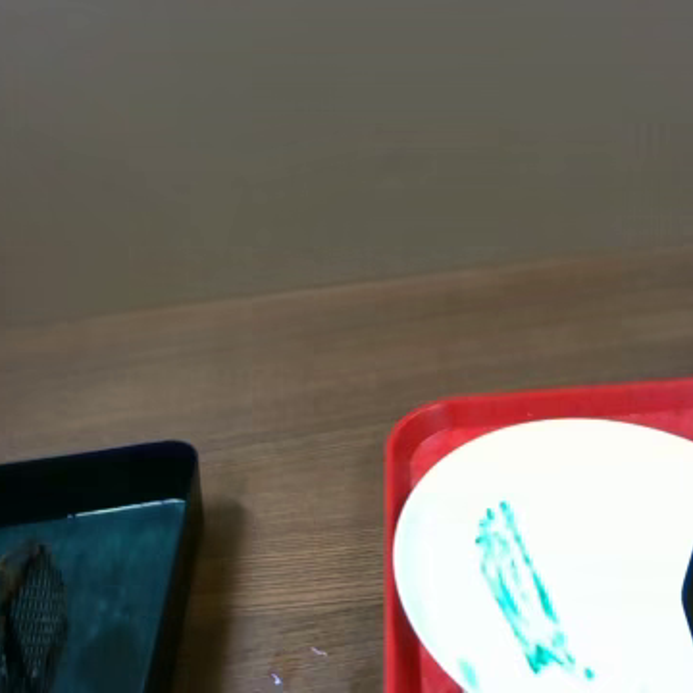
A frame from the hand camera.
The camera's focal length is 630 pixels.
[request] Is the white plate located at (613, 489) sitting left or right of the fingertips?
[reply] right
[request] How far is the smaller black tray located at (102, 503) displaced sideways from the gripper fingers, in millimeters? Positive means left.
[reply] 158
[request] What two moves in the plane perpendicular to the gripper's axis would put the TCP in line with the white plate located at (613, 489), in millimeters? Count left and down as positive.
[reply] [-125, 140]
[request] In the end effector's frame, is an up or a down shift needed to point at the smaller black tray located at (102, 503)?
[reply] down
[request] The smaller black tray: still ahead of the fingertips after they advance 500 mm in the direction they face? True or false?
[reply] false
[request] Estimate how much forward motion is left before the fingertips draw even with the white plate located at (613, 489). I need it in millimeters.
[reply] 193
